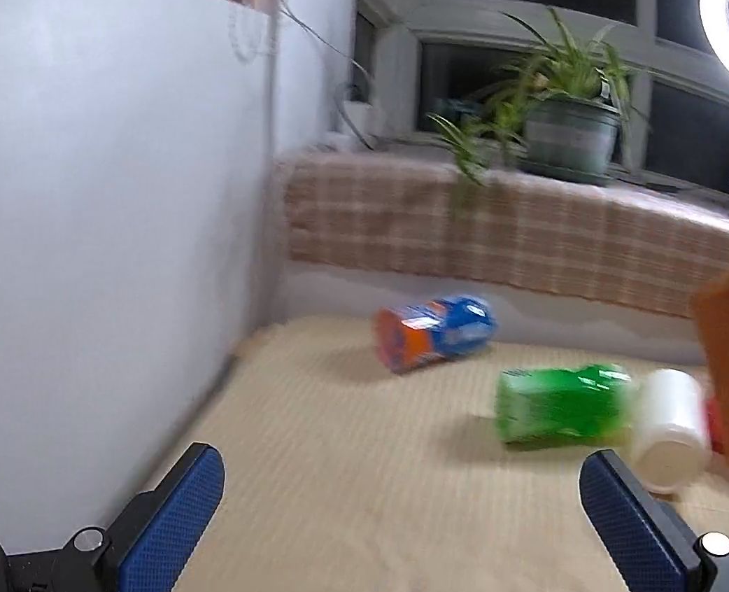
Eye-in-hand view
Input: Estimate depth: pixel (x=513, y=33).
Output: 38in
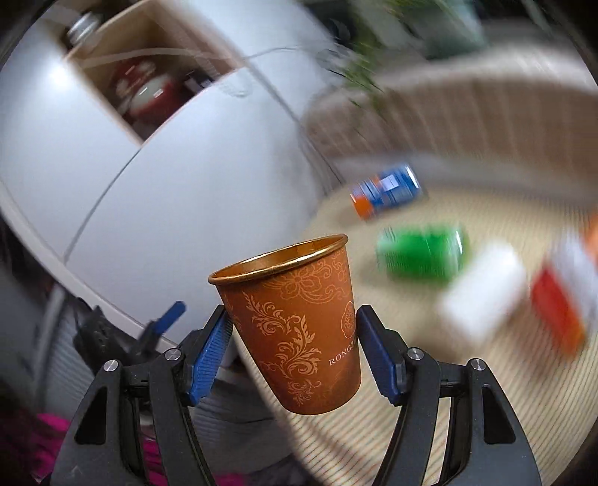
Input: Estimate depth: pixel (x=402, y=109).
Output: 11in
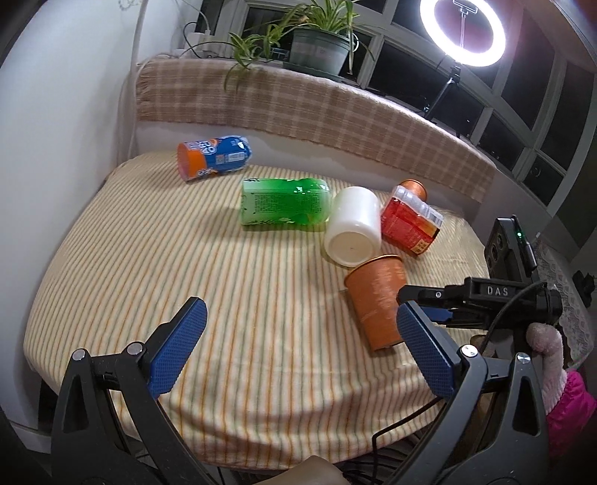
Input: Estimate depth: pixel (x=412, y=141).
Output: 17in
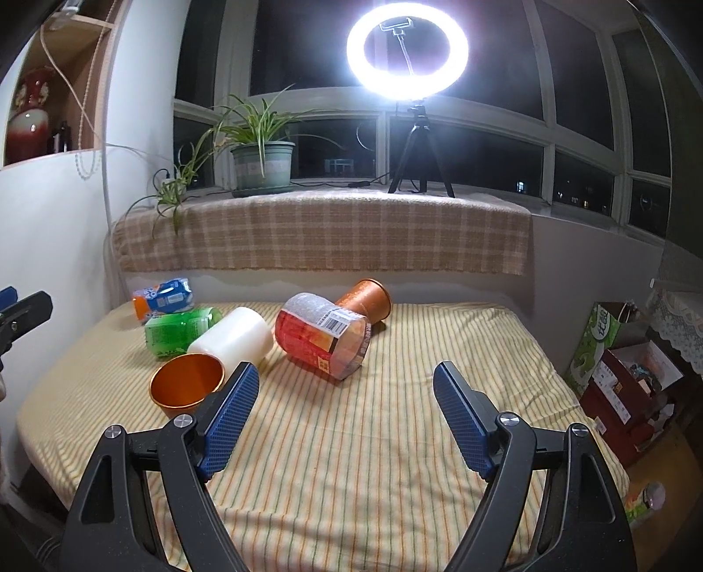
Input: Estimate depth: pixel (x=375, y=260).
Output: 19in
